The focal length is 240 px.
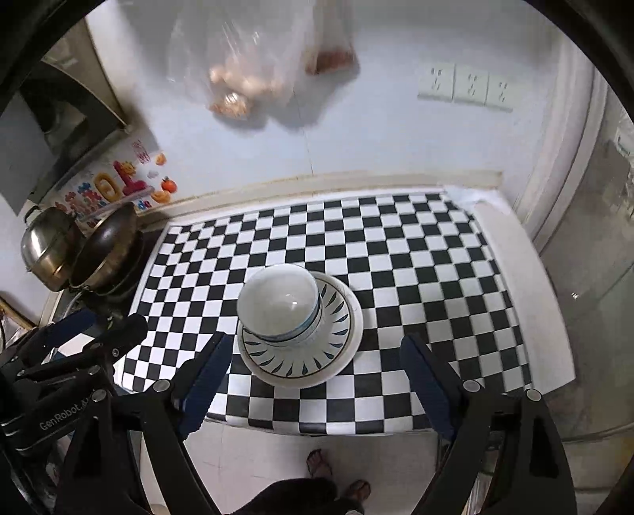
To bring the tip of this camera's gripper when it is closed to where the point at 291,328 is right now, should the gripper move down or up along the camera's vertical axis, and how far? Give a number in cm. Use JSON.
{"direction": "down", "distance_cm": 3.6}

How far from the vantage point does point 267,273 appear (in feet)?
1.096

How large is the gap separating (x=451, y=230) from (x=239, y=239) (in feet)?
1.654

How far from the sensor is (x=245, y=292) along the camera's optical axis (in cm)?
31.8

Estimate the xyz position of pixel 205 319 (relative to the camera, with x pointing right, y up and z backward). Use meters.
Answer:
(-0.229, -0.103, -0.468)

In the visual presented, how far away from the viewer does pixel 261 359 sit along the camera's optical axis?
35.6 cm

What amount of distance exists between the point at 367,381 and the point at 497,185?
2.104 ft

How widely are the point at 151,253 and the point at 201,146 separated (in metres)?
0.342

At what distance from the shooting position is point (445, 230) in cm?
49.3

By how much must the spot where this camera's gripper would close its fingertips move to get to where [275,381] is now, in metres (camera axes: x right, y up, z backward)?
(-0.061, -0.128, -0.204)

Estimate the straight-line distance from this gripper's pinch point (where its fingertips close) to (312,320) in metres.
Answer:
0.185

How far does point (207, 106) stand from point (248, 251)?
35.5cm

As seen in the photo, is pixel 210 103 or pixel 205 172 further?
pixel 205 172

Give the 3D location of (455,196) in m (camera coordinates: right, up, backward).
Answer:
(0.358, 0.189, -0.535)

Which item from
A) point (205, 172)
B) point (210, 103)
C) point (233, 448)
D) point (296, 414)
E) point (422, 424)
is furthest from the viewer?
point (233, 448)

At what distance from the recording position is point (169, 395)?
7.3 centimetres

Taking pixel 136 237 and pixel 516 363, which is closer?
pixel 516 363

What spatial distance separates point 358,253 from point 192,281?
0.386 meters

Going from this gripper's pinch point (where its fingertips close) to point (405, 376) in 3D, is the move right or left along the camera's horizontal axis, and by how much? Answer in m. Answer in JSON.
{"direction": "right", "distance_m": 0.141}

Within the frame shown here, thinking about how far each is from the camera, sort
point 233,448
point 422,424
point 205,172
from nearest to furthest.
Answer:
point 422,424
point 205,172
point 233,448

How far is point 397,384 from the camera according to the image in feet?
1.123

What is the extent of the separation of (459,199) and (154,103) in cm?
81.2

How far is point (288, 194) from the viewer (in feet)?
2.118

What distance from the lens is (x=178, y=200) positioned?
2.246ft

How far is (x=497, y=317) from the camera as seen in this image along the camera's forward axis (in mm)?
361

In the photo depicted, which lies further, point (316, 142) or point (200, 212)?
point (200, 212)

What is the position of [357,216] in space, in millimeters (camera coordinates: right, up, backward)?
(97, 125, -557)
